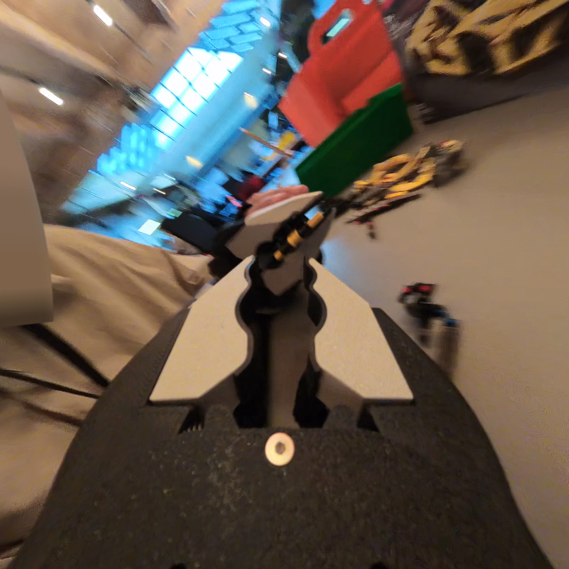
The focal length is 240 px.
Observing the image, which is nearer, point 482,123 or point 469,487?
point 469,487

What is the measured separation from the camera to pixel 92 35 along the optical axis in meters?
3.276

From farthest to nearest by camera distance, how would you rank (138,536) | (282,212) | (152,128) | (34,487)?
1. (152,128)
2. (34,487)
3. (282,212)
4. (138,536)

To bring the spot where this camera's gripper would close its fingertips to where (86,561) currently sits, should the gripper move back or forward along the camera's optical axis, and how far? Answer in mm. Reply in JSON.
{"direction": "back", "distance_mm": 115}

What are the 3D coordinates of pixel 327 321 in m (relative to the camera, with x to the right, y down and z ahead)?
(0.016, 0.014, 0.087)

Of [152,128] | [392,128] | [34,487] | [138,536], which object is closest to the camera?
[138,536]

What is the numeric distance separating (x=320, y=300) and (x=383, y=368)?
0.036 m

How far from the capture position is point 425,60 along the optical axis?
0.430 meters

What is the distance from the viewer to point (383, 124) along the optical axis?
52.6 centimetres

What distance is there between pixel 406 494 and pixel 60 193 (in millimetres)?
6451

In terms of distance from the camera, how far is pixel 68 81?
353.2 cm

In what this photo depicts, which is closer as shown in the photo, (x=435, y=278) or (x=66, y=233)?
(x=435, y=278)

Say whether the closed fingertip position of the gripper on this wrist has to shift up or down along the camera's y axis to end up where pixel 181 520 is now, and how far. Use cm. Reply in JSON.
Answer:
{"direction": "down", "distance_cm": 5.5}

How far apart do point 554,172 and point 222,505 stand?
0.350 metres

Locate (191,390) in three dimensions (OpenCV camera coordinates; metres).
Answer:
(-0.025, 0.029, 0.065)

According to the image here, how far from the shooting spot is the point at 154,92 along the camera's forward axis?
4291 millimetres

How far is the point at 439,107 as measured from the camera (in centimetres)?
46.7

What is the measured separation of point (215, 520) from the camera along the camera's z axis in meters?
0.041

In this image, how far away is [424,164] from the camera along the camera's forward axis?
37.4 cm

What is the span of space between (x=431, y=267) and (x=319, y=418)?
184mm

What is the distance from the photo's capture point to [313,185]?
1.927ft

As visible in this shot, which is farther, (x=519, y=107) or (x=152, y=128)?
(x=152, y=128)

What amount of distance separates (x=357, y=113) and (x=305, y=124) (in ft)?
0.892

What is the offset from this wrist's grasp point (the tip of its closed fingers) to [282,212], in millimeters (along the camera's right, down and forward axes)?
(0, -34, 10)

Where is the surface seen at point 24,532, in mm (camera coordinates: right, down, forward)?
(-213, 204, 196)

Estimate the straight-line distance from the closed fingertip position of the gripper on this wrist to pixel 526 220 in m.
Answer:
0.223

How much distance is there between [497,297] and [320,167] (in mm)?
484
